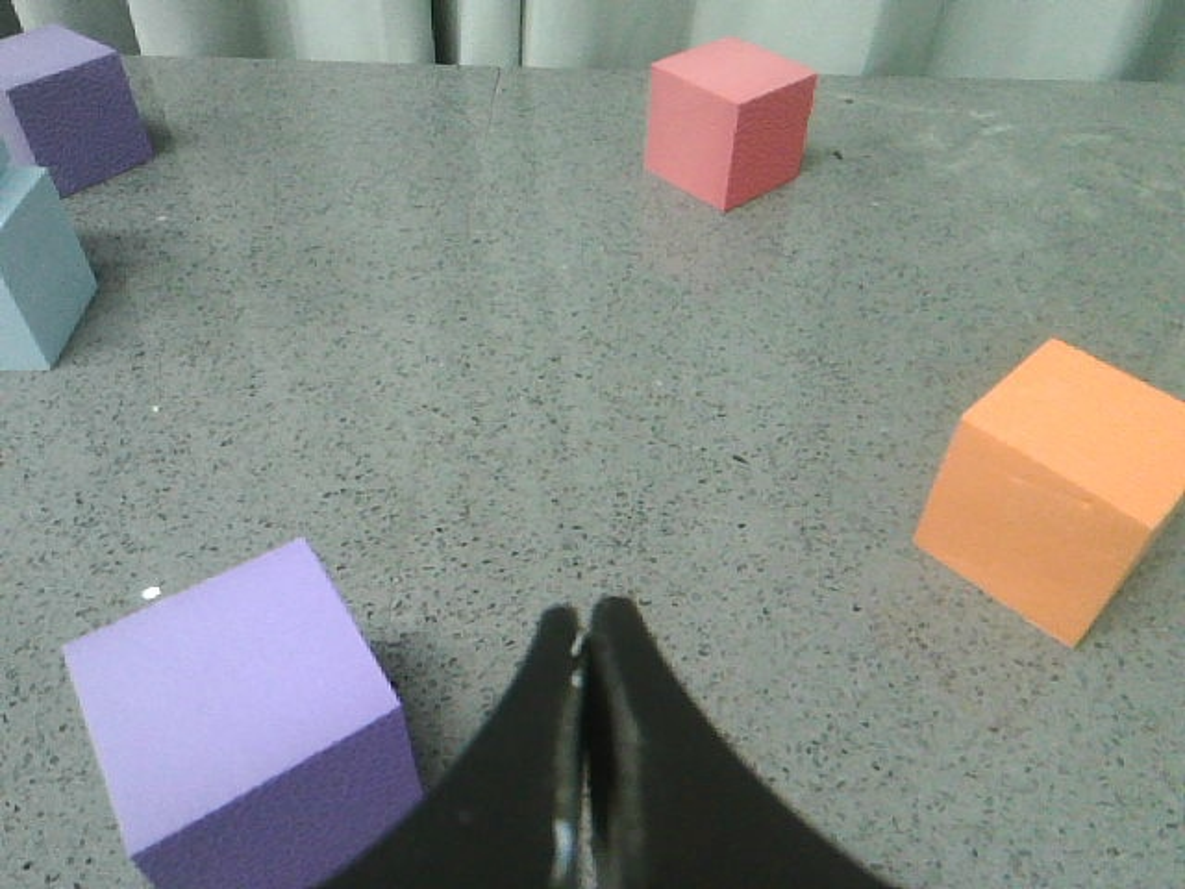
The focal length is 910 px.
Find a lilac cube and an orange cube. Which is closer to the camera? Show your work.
Lilac cube: at (250, 713), depth ≈ 20.9 cm
Orange cube: at (1058, 489), depth ≈ 27.0 cm
Depths: 20.9 < 27.0
Closer to the camera: lilac cube
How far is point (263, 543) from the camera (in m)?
0.319
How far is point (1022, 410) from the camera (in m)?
0.287
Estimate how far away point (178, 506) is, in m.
0.330
